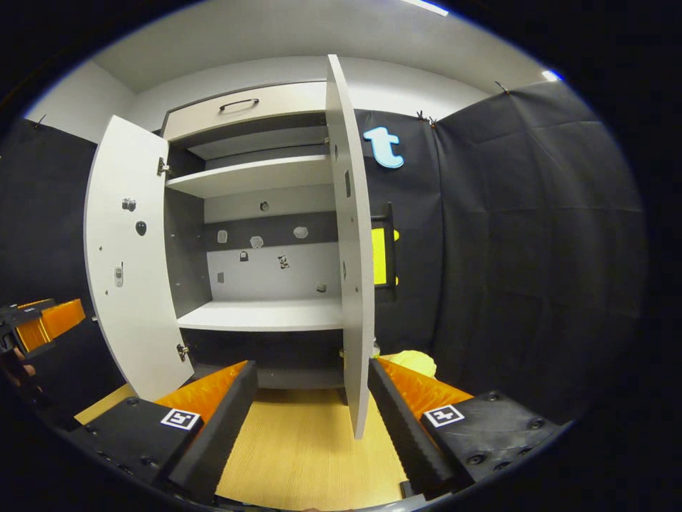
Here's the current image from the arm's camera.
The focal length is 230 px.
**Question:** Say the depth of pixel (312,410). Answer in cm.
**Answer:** 52.3 centimeters, roughly.

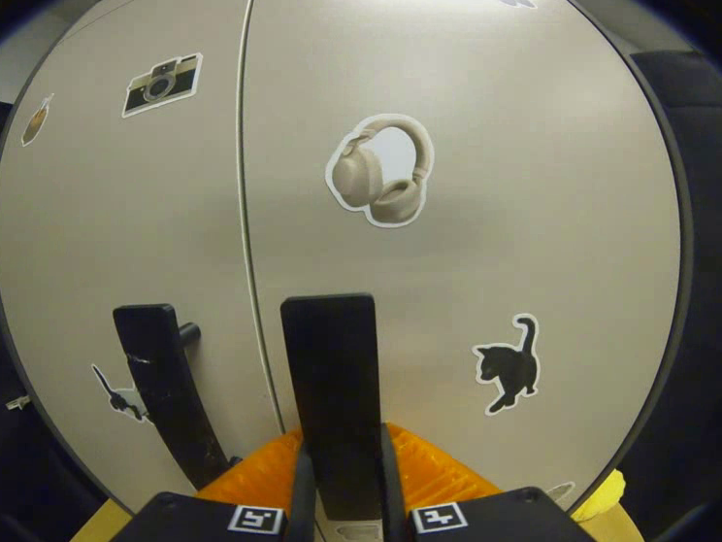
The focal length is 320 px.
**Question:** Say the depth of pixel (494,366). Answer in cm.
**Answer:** 13.5 centimeters, roughly.

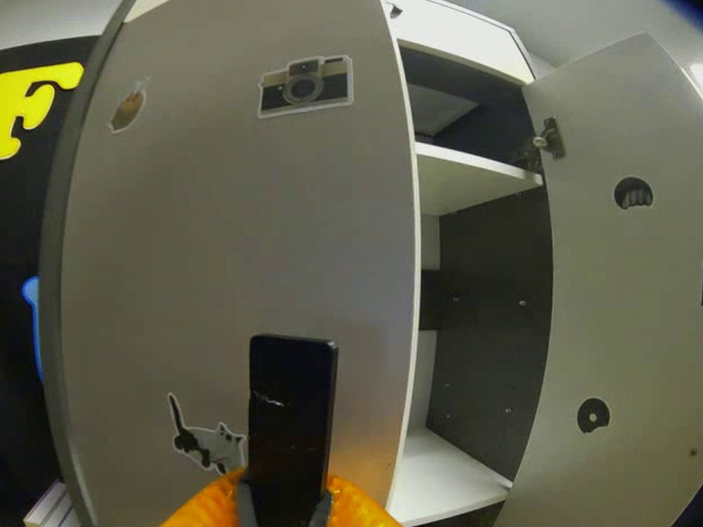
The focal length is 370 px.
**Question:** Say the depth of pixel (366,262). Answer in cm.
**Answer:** 14.8 centimeters, roughly.

